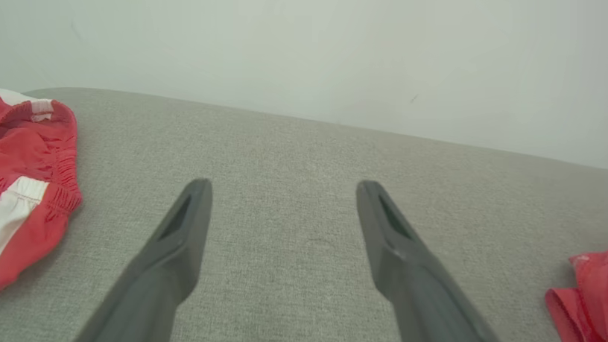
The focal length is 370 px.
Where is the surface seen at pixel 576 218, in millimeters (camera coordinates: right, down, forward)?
(266, 47, 366)

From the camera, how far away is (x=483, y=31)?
2.024ft

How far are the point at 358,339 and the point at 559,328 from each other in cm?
13.7

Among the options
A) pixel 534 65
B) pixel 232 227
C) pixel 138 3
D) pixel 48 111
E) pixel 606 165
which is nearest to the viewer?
pixel 232 227

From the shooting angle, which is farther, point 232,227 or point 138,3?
point 138,3

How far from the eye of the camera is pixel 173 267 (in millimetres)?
76

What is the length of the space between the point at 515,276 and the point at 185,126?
12.92 inches

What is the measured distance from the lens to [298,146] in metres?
0.39

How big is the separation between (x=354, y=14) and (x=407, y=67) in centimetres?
13.0

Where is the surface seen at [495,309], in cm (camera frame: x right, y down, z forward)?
(12.5, 9.1, 24.1)

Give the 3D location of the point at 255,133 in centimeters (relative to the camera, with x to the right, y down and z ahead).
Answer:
(-5.3, -4.1, 39.5)

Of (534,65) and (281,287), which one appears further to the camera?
(534,65)

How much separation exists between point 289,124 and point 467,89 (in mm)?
389

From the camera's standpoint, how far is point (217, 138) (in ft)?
1.21

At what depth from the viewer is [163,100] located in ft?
1.48

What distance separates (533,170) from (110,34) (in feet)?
2.15

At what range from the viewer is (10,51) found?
1.888 feet

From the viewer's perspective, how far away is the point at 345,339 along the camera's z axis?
0.668 feet

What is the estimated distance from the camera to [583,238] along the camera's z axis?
335 mm

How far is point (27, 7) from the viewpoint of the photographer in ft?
1.79

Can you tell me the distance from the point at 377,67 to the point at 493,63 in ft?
0.65

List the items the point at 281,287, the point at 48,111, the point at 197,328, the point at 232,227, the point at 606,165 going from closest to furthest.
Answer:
the point at 197,328 → the point at 281,287 → the point at 232,227 → the point at 48,111 → the point at 606,165

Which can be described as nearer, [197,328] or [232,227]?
[197,328]
